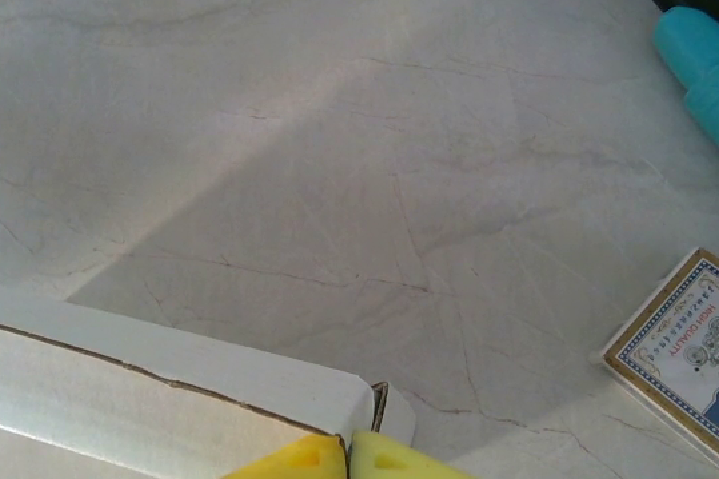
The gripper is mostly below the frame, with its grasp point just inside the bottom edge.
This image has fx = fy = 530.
In the photo, the small card packet at pixel (702, 367) is found to the right of the gripper.
Measured from the camera, the small card packet at pixel (702, 367) is 19.0 cm away.
